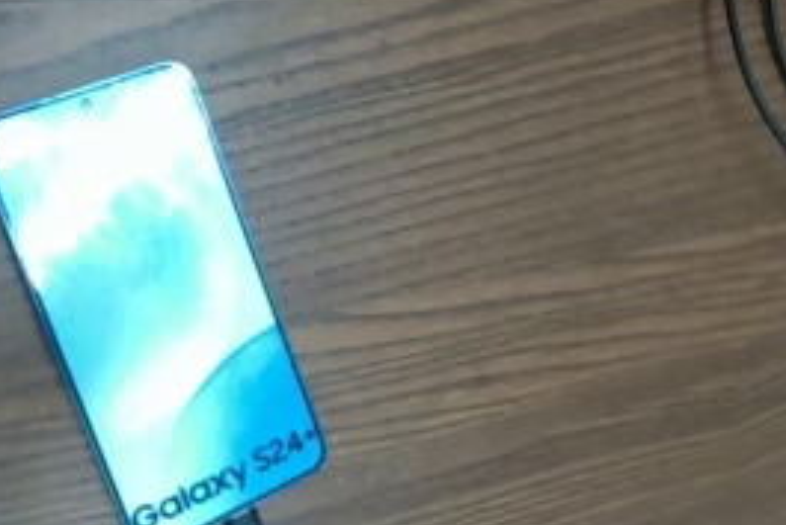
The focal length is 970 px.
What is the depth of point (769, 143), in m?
0.477
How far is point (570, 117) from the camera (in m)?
0.422
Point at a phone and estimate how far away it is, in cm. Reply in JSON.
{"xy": [102, 161], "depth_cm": 32.4}
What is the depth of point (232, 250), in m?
0.344
